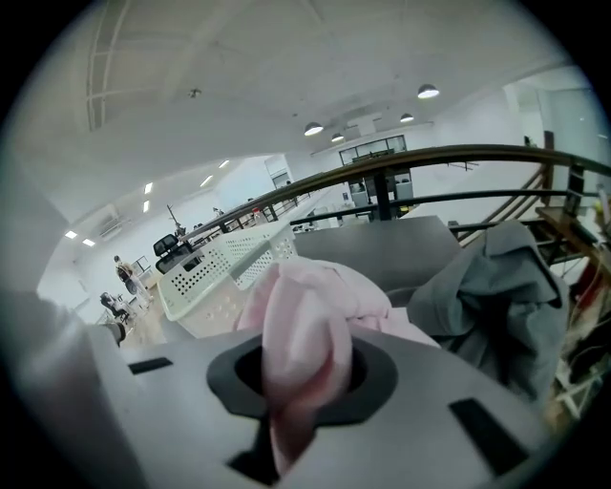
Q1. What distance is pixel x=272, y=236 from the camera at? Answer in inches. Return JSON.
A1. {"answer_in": 9.0}

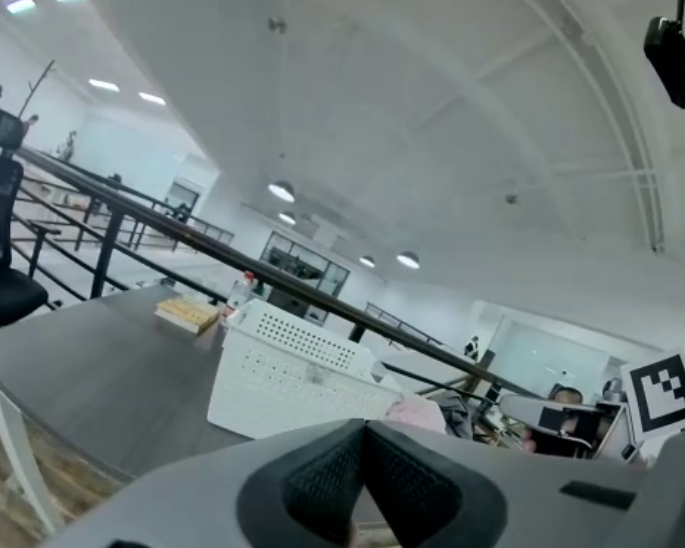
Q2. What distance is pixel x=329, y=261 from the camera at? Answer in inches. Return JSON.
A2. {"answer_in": 272.9}

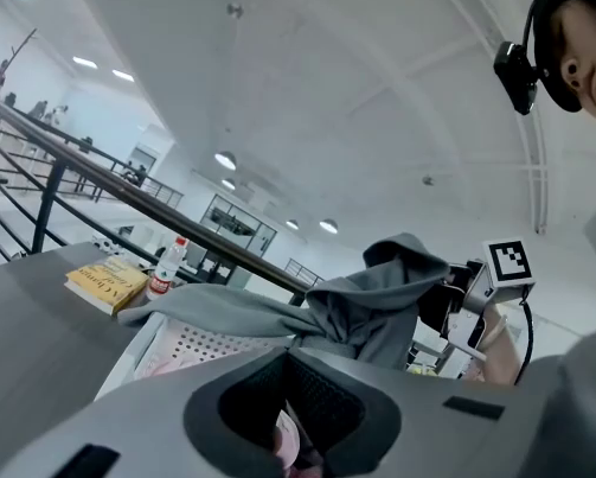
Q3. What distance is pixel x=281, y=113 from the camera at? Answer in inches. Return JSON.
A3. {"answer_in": 128.3}

